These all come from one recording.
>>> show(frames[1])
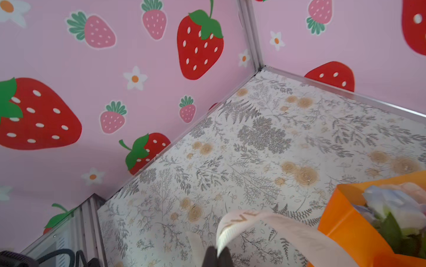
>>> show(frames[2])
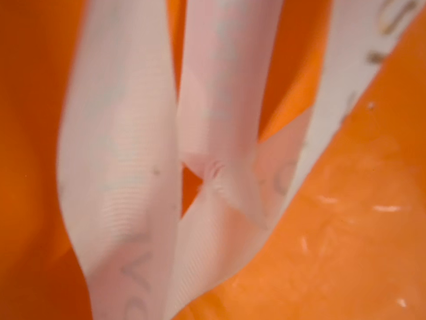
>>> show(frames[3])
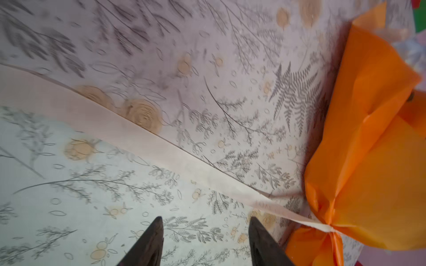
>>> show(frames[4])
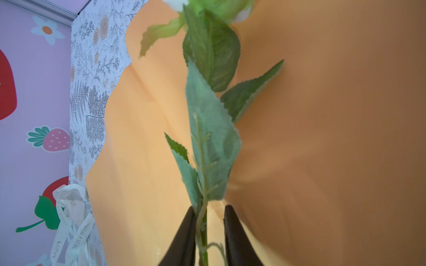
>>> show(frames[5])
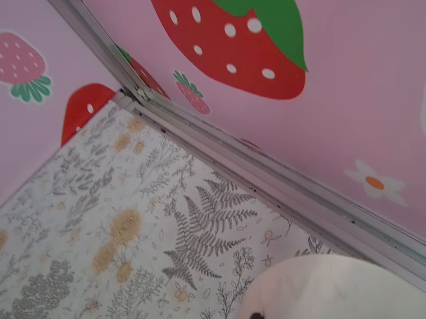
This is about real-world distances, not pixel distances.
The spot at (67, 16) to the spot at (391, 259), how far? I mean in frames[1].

about 700 mm

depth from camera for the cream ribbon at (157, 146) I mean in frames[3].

about 157 mm

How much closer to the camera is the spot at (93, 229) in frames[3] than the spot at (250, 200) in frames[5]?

155 mm

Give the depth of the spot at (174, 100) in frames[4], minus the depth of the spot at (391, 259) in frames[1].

-91 mm

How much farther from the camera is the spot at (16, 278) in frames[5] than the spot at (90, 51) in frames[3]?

277 mm

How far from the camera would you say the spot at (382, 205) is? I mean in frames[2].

about 102 mm

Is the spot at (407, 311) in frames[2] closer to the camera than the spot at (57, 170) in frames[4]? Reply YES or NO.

YES

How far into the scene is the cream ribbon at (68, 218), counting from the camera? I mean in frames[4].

about 366 mm

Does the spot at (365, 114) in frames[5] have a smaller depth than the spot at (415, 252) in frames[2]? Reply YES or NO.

NO

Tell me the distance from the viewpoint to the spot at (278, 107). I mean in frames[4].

about 91 mm

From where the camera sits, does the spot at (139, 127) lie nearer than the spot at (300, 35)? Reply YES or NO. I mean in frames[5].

NO

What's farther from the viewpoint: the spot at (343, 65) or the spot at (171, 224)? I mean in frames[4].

the spot at (171, 224)

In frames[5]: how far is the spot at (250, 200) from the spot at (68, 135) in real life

about 397 mm

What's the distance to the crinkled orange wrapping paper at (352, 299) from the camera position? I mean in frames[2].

about 107 mm

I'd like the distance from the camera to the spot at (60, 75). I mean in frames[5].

about 511 mm

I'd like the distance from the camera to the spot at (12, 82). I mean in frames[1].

about 449 mm

